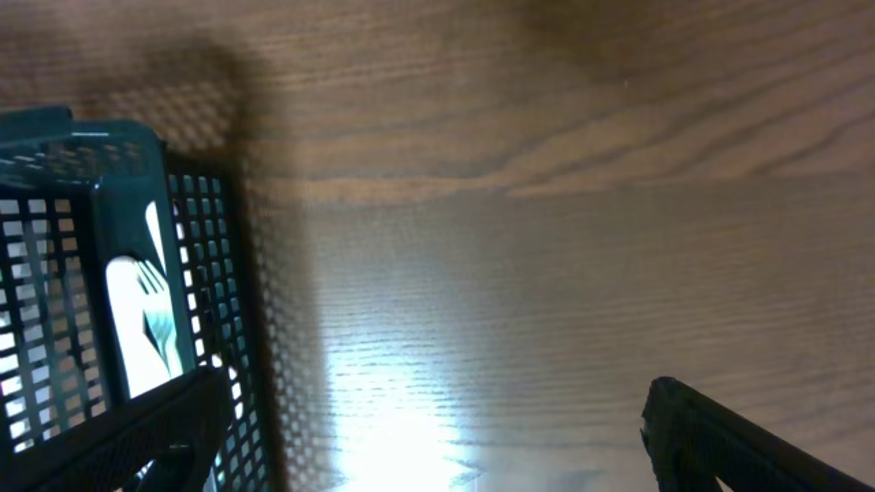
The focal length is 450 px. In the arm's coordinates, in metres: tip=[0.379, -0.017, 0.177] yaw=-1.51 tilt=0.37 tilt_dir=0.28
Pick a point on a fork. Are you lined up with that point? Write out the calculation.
Fork: at (156, 291)
Going straight down, the gripper lands at: (459, 280)
Gap right in the picture ≈ -0.199 m
Gap up in the picture ≈ -0.011 m
Picture right, in the arm's axes = (cos(yaw), sin(yaw)) = (cos(-1.51), sin(-1.51)) = (0.061, -0.998)
Picture up, in the arm's axes = (-sin(yaw), cos(yaw)) = (0.998, 0.061)
Move = gap right × picture right + gap up × picture up = -0.199 × (0.061, -0.998) + (-0.011) × (0.998, 0.061) = (-0.023, 0.198) m
New position = tip + move = (0.379, -0.017) + (-0.023, 0.198) = (0.356, 0.181) m
Length of the move = √((-0.023)² + 0.198²) = 0.199 m
Lined up (within 0.02 m)? 0.199 ≥ 0.02, so no
